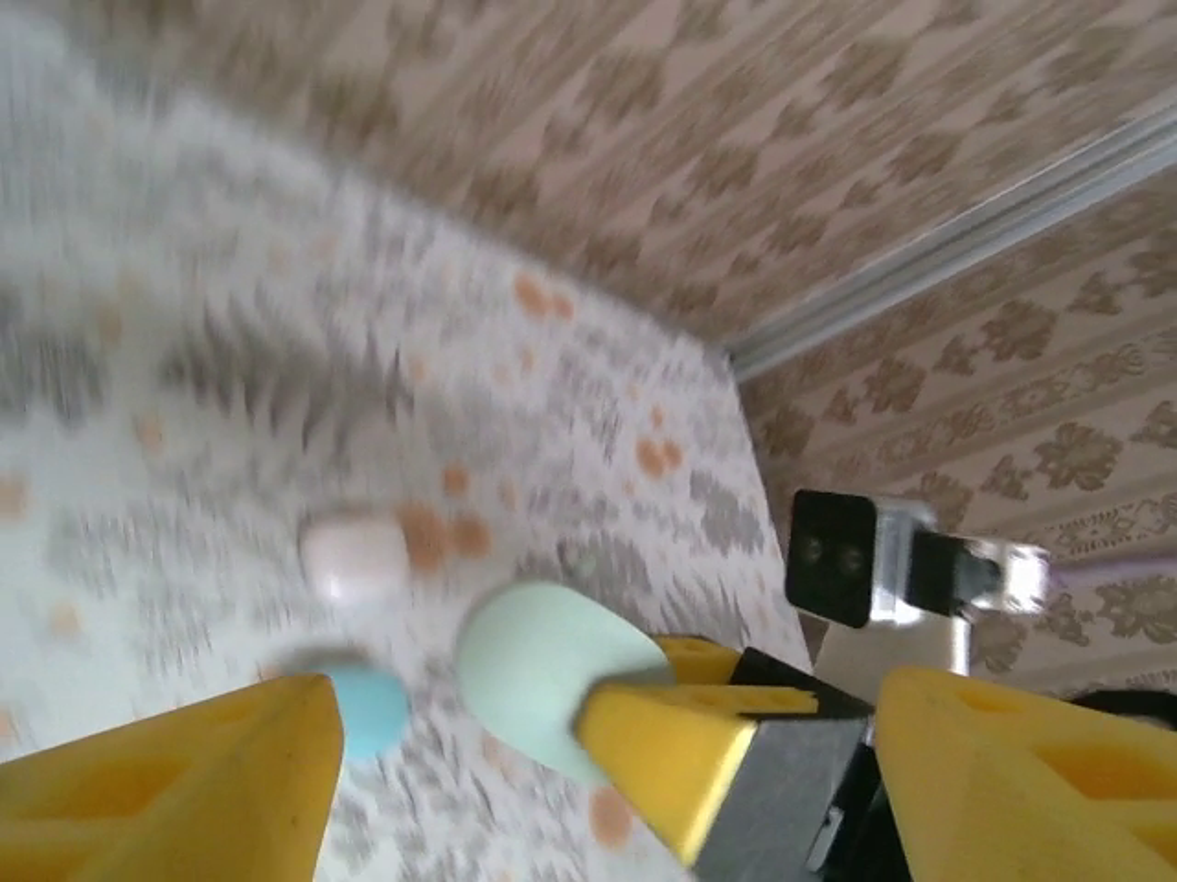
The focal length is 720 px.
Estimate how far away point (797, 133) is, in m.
0.61
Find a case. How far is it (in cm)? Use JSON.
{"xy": [550, 671], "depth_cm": 17.3}
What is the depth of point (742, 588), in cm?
69.6
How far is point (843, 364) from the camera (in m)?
0.85
